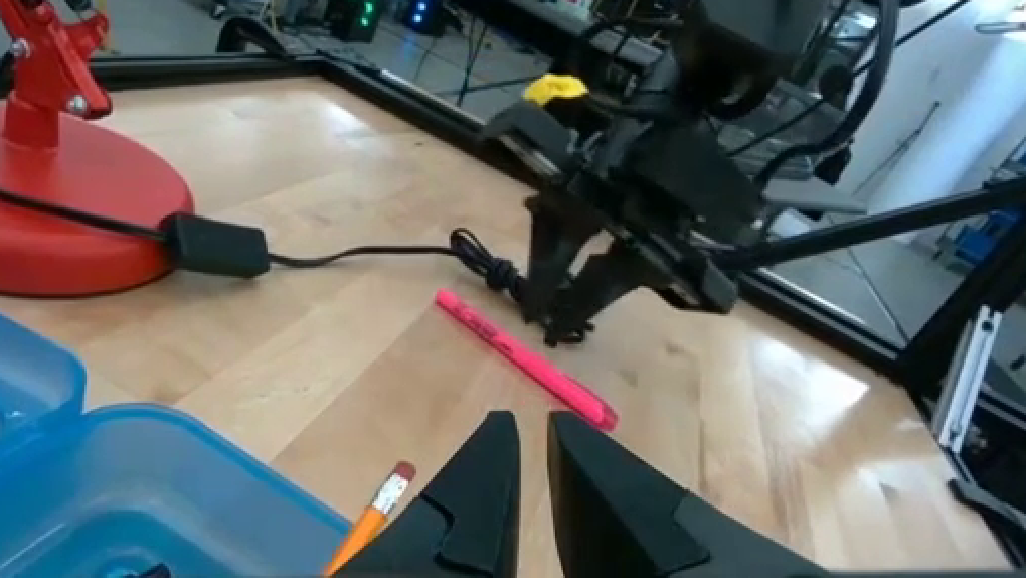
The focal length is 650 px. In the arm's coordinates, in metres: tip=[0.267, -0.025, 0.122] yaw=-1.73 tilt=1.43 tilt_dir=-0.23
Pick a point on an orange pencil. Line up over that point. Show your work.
Orange pencil: pixel (383, 500)
Spot straight below the gripper: below the picture
Error right in the picture ≈ 0.001 m
Error up in the picture ≈ 0.063 m
Picture right, in the arm's axes = (cos(yaw), sin(yaw)) = (cos(-1.73), sin(-1.73)) = (-0.159, -0.987)
Picture up, in the arm's axes = (-sin(yaw), cos(yaw)) = (0.987, -0.159)
Move = error right · picture right + error up · picture up = 0.001 · (-0.159, -0.987) + 0.063 · (0.987, -0.159) = (0.062, -0.011) m
Goal = tip + move = (0.267, -0.025) + (0.062, -0.011) = (0.329, -0.036) m
Distance to move = √(0.062² + (-0.011)²) = 0.063 m
Lined up before the move (within 0.02 m)? 0.063 ≥ 0.02, so no
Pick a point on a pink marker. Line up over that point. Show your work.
Pink marker: pixel (538, 369)
Spot straight below the gripper: below the picture
Error right in the picture ≈ 0.093 m
Error up in the picture ≈ 0.243 m
Picture right, in the arm's axes = (cos(yaw), sin(yaw)) = (cos(-1.73), sin(-1.73)) = (-0.159, -0.987)
Picture up, in the arm's axes = (-sin(yaw), cos(yaw)) = (0.987, -0.159)
Move = error right · picture right + error up · picture up = 0.093 · (-0.159, -0.987) + 0.243 · (0.987, -0.159) = (0.225, -0.130) m
Goal = tip + move = (0.267, -0.025) + (0.225, -0.130) = (0.492, -0.155) m
Distance to move = √(0.225² + (-0.130)²) = 0.260 m
Lined up before the move (within 0.02 m)? 0.260 ≥ 0.02, so no
